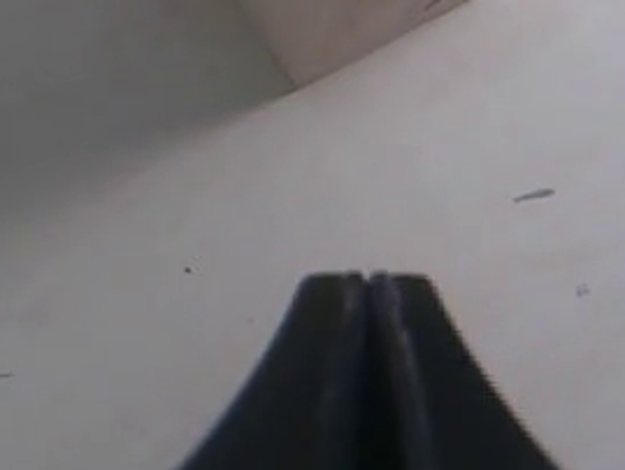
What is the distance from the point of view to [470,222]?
0.354 meters

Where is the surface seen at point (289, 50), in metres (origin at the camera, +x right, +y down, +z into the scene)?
(-0.007, -0.056, 0.343)

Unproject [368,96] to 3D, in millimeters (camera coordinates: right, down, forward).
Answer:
(18, -43, 359)

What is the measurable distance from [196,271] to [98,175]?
0.132 ft

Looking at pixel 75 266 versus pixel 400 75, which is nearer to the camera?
pixel 75 266

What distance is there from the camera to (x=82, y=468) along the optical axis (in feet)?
1.058

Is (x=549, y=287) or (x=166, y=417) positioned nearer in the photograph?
(x=166, y=417)

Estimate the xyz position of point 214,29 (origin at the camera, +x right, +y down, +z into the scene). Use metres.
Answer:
(-0.031, -0.065, 0.357)

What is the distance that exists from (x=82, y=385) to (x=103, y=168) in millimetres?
61

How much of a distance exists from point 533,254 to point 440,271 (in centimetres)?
3.0

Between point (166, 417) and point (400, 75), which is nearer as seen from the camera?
point (166, 417)

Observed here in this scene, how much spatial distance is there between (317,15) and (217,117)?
0.190 ft

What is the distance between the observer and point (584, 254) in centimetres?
35.7

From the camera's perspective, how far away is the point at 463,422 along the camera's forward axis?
0.089 m

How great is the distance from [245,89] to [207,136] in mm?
19

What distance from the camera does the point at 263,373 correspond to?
0.096m

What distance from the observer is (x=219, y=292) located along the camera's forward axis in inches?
13.33

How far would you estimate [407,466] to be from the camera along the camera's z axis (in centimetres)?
8.5

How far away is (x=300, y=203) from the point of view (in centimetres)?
34.8

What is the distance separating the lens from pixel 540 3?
376 millimetres

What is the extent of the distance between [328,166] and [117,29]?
3.08 inches
